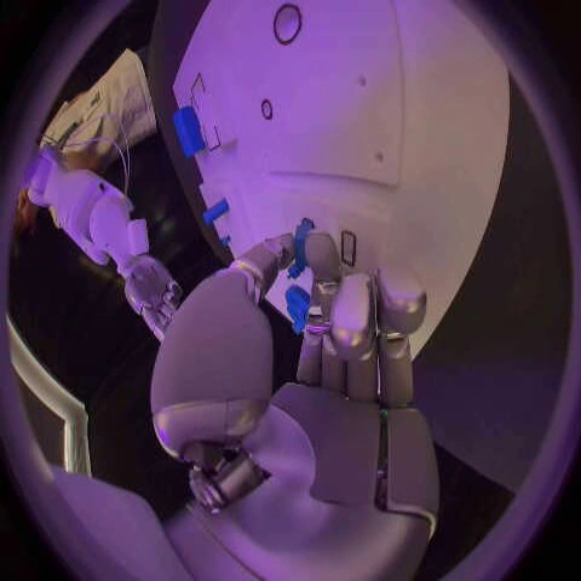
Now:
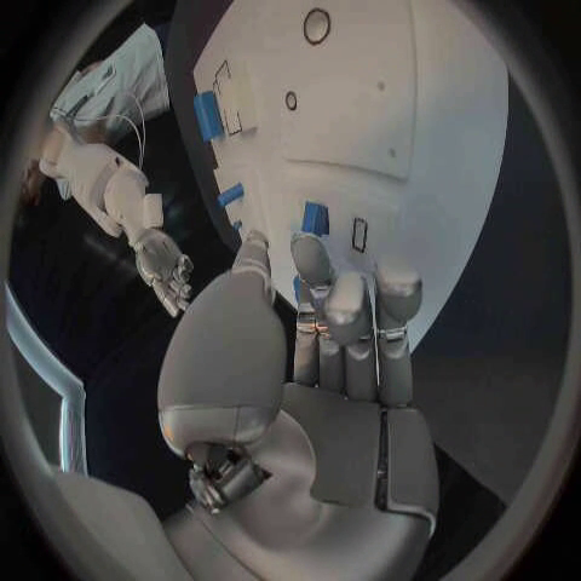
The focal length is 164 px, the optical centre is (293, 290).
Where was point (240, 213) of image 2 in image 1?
[227, 228]
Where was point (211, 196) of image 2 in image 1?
[199, 211]
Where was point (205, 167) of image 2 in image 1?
[191, 182]
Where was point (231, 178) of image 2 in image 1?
[216, 193]
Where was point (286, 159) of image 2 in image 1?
[267, 171]
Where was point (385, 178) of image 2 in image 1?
[373, 186]
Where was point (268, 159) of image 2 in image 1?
[250, 172]
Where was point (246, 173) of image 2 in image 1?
[230, 188]
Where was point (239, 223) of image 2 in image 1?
[227, 237]
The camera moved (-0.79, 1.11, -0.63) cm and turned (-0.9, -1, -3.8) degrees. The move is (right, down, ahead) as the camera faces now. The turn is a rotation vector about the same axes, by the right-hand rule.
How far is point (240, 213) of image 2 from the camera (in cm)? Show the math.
Match in image 1: (227, 228)
Lens distortion: too large to triangulate
Depth ~ 25.4 cm
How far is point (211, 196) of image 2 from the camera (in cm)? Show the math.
Match in image 1: (199, 211)
Lens distortion: too large to triangulate
Depth ~ 38.1 cm
